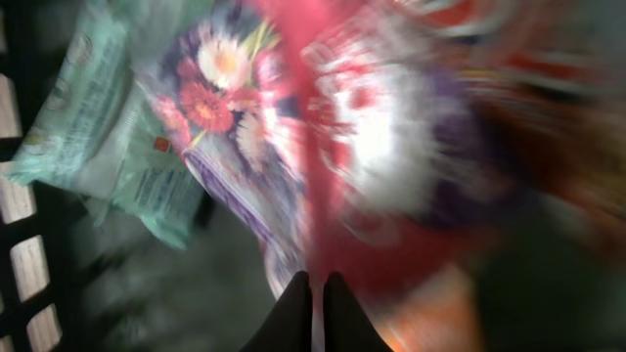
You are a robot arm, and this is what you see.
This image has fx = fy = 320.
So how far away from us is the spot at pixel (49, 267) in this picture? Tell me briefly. The spot at pixel (49, 267) has a depth from the camera of 0.151 meters.
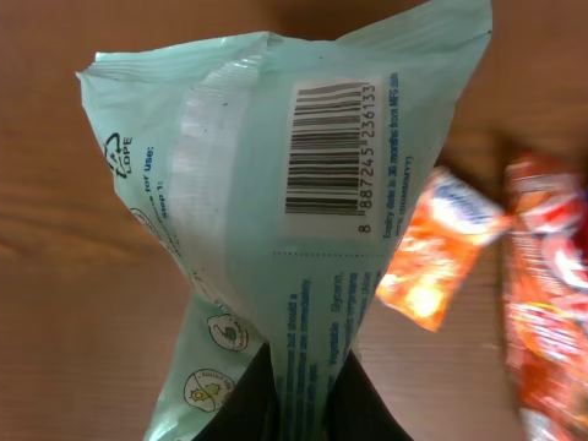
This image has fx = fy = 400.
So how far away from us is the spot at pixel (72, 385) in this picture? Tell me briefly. The spot at pixel (72, 385) has a depth from the camera of 0.251 meters.
